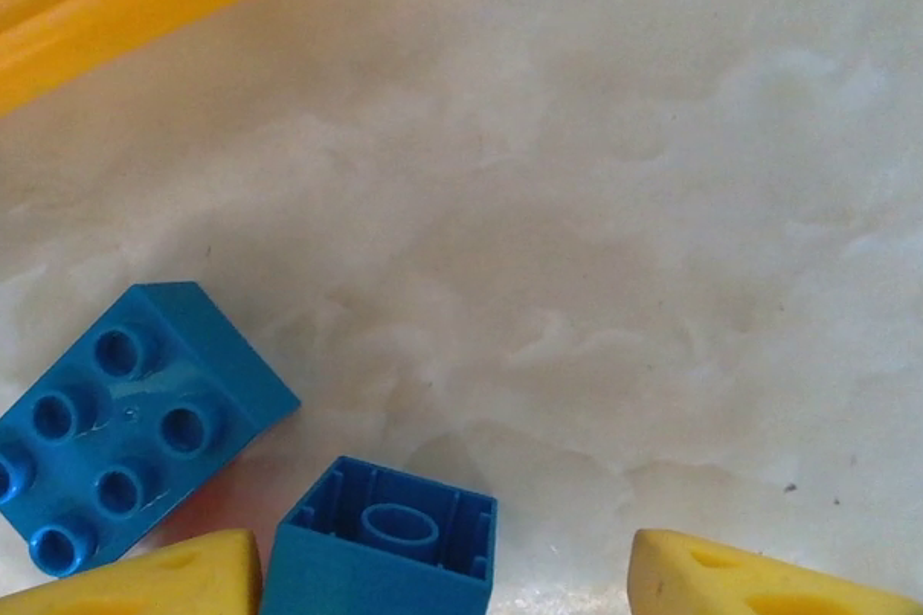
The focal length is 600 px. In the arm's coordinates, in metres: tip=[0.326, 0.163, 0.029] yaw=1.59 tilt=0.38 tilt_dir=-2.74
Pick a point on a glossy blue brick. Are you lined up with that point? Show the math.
Glossy blue brick: pixel (374, 588)
Spot straight below the gripper: (446, 559)
Offset right in the image ≈ -0.007 m
Offset up in the image ≈ 0.003 m
Image right, in the arm's axes = (cos(yaw), sin(yaw)) = (cos(1.59), sin(1.59)) = (-0.019, 1.000)
Image up, in the arm's axes = (-sin(yaw), cos(yaw)) = (-1.000, -0.019)
Move = offset right × image right + offset up × image up = -0.007 × (-0.019, 1.000) + 0.003 × (-1.000, -0.019) = (-0.003, -0.007) m
Target = tip + move = (0.326, 0.163) + (-0.003, -0.007) = (0.323, 0.156) m
Distance to move = √((-0.003)² + (-0.007)²) = 0.008 m
Lined up (within 0.02 m)? 0.008 < 0.02, so yes
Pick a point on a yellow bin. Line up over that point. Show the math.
Yellow bin: pixel (92, 22)
Spot straight below the gripper: (446, 559)
Offset right in the image ≈ -0.066 m
Offset up in the image ≈ 0.089 m
Image right, in the arm's axes = (cos(yaw), sin(yaw)) = (cos(1.59), sin(1.59)) = (-0.019, 1.000)
Image up, in the arm's axes = (-sin(yaw), cos(yaw)) = (-1.000, -0.019)
Move = offset right × image right + offset up × image up = -0.066 × (-0.019, 1.000) + 0.089 × (-1.000, -0.019) = (-0.088, -0.068) m
Target = tip + move = (0.326, 0.163) + (-0.088, -0.068) = (0.238, 0.095) m
Distance to move = √((-0.088)² + (-0.068)²) = 0.111 m
Lined up already (within 0.02 m)? 0.111 ≥ 0.02, so no
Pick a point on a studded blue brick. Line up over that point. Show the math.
Studded blue brick: pixel (122, 425)
Spot straight below the gripper: (446, 559)
Offset right in the image ≈ -0.054 m
Offset up in the image ≈ 0.020 m
Image right, in the arm's axes = (cos(yaw), sin(yaw)) = (cos(1.59), sin(1.59)) = (-0.019, 1.000)
Image up, in the arm's axes = (-sin(yaw), cos(yaw)) = (-1.000, -0.019)
Move = offset right × image right + offset up × image up = -0.054 × (-0.019, 1.000) + 0.020 × (-1.000, -0.019) = (-0.019, -0.054) m
Target = tip + move = (0.326, 0.163) + (-0.019, -0.054) = (0.307, 0.109) m
Distance to move = √((-0.019)² + (-0.054)²) = 0.057 m
Lined up already (within 0.02 m)? 0.057 ≥ 0.02, so no
